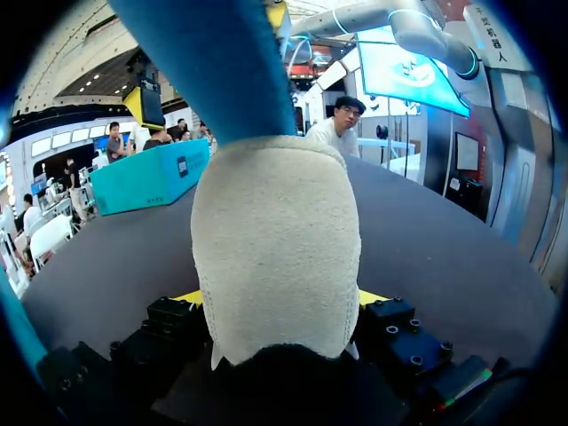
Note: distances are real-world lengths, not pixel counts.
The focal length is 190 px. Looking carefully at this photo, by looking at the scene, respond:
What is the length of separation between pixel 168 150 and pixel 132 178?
0.381 ft

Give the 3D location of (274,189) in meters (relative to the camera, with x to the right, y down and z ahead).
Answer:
(-0.002, -0.009, 0.057)

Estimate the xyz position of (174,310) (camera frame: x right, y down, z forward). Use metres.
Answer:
(-0.046, 0.039, 0.063)

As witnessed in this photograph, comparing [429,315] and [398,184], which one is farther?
[398,184]

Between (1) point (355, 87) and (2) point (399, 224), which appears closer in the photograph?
(2) point (399, 224)

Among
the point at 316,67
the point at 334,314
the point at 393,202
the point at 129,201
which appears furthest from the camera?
the point at 316,67

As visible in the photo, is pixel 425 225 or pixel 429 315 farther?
pixel 425 225

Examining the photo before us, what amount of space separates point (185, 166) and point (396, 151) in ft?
9.467

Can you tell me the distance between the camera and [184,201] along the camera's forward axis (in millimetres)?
399

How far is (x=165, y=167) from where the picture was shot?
36.1 centimetres

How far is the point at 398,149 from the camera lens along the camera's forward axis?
2.285 meters

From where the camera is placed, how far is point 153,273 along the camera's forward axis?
0.172 meters

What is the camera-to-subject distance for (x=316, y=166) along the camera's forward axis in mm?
60

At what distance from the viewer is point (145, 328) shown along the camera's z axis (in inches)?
1.99

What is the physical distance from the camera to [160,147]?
331mm

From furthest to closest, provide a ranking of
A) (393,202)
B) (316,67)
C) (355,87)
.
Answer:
(316,67)
(355,87)
(393,202)

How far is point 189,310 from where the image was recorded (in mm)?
66

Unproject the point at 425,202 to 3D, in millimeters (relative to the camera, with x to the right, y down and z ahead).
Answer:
(294, -30, 303)

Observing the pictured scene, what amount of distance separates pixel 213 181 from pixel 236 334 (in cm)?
5.3

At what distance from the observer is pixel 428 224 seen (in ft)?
0.742

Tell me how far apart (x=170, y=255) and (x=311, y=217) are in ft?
0.716

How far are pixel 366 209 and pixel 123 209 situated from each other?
1.895ft

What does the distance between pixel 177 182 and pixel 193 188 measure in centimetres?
7.5
